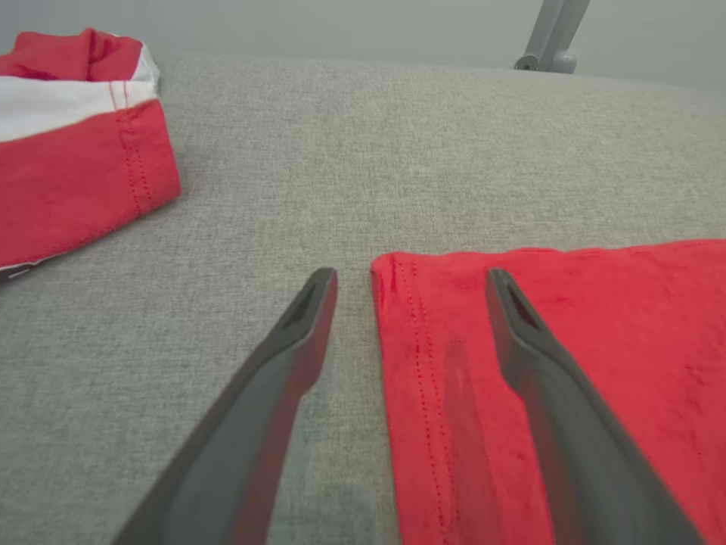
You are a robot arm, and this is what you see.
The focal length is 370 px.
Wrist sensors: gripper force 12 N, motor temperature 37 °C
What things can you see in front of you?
I can see a piece of red fabric, a bundle of red and white fabric, a grey surface and my two gripper fingers.
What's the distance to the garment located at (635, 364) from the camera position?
129 mm
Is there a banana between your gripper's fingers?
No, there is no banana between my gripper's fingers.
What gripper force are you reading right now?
My gripper force reading is 12 N.
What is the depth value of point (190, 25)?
434 mm
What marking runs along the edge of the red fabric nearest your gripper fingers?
A line of stitching runs along its edge.
